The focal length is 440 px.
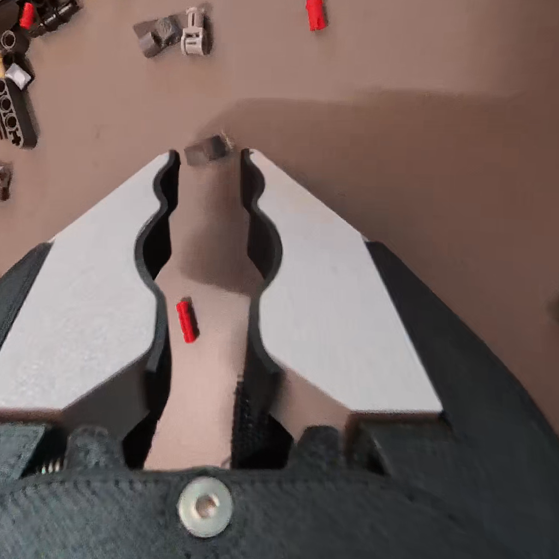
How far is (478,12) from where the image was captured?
5.22 inches

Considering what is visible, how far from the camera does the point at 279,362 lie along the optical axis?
7.3 centimetres

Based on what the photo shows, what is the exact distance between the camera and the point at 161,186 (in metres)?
0.111

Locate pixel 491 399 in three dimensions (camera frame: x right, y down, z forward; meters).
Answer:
(0.029, 0.016, 0.074)

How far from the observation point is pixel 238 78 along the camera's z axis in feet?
0.484

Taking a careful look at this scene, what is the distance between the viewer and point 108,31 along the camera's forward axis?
151mm

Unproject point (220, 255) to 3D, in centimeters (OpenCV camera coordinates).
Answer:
(-2.4, -1.0, 16.4)

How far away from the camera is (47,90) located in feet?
0.526

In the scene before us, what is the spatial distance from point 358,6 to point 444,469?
5.25 inches

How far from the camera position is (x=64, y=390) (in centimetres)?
6.5

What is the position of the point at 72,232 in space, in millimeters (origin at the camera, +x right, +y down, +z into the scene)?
(-46, -11, 91)

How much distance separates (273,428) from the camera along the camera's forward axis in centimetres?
17.5

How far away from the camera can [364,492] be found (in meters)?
0.058
